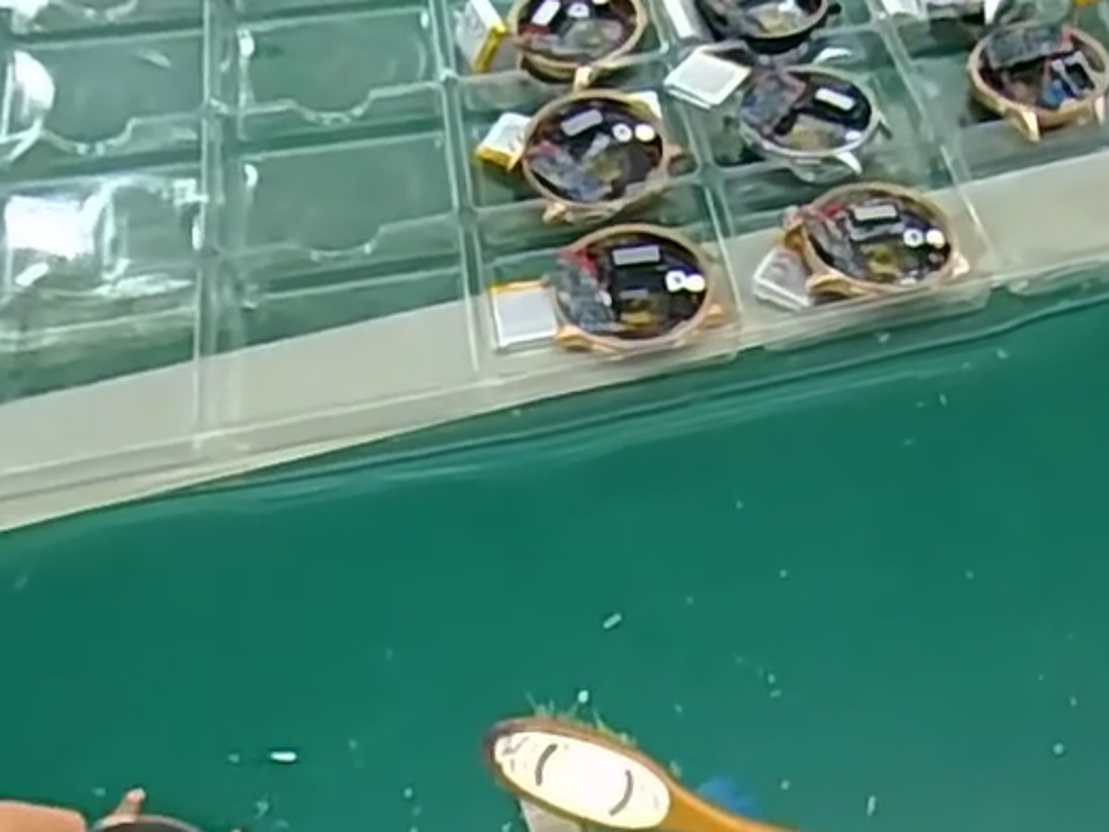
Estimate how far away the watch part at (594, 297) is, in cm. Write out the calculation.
Endpoints: (489, 314), (722, 283)
Physical size ≈ 6.5 cm
Apparent size = √((722 − 489)² + (314 − 283)²) = 235 px
Focal length ≈ 1310 px
Distance = focal length × physical size ÷ apparent size = 1310 × 6.5 ÷ 235 = 36.2 cm
